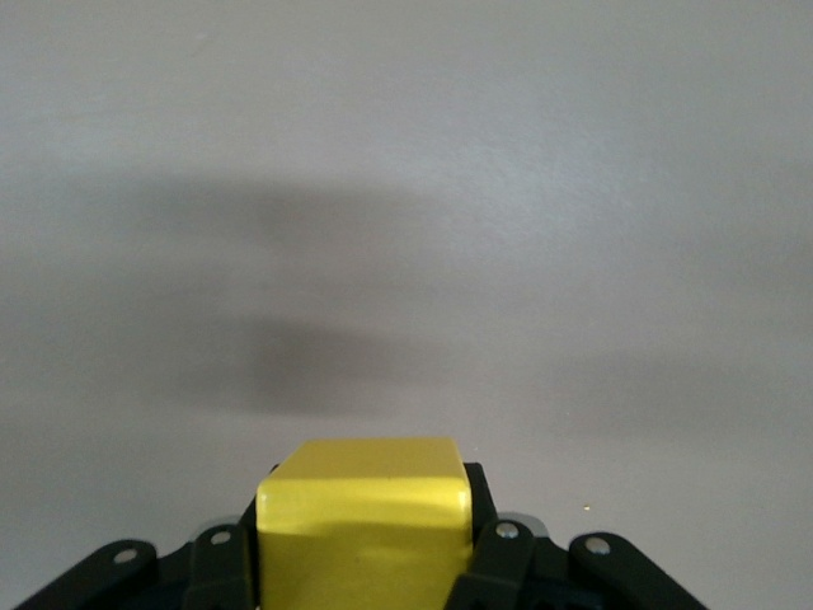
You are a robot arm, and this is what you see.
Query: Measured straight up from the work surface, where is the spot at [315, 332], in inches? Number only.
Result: 0.0
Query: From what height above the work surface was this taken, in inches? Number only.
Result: 11.5
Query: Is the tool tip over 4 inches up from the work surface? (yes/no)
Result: yes
